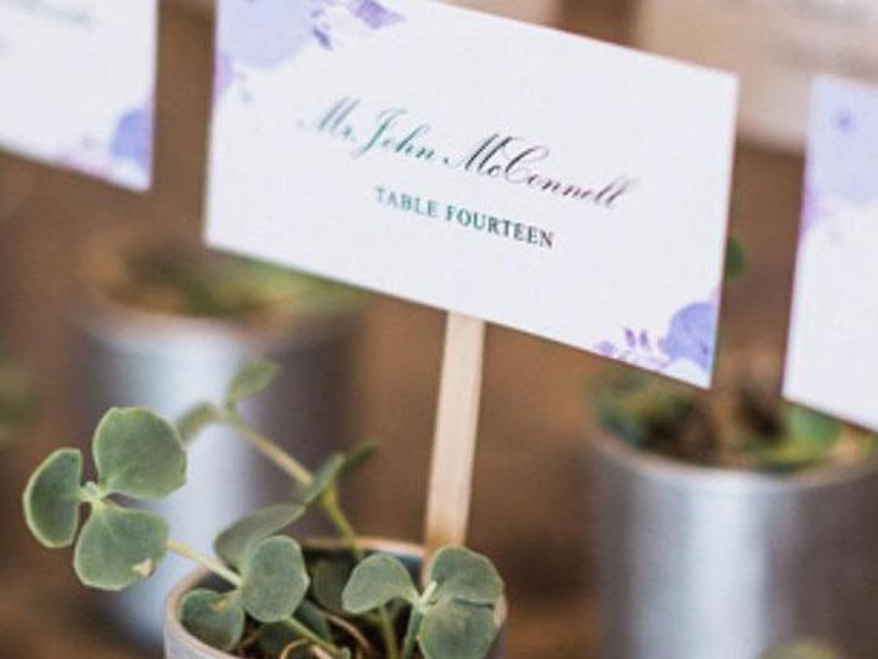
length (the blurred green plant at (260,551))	79mm.
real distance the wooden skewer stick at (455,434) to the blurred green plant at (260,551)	44mm.
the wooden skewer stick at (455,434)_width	7mm.
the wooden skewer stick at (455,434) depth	516mm.
